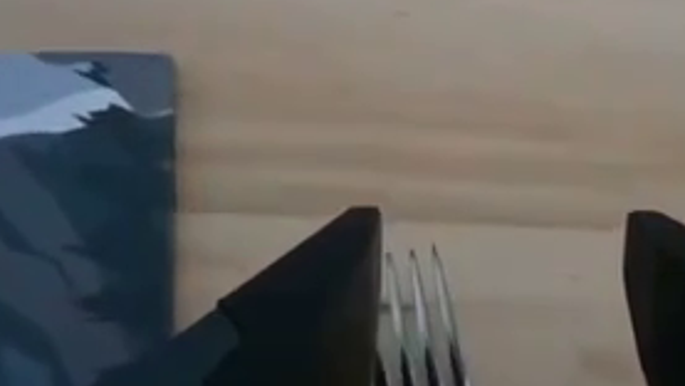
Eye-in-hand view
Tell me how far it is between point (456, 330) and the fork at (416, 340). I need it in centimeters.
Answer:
Around 1.0 cm
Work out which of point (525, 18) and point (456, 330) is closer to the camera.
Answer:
Point (456, 330)
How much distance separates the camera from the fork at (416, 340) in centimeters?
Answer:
Around 18.7 cm
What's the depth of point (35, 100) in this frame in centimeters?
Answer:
Around 19.9 cm
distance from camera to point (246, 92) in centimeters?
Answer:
Around 21.3 cm
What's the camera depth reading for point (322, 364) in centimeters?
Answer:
Around 7.4 cm
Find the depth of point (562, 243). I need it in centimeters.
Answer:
Around 20.0 cm
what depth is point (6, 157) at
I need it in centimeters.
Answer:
Around 19.3 cm
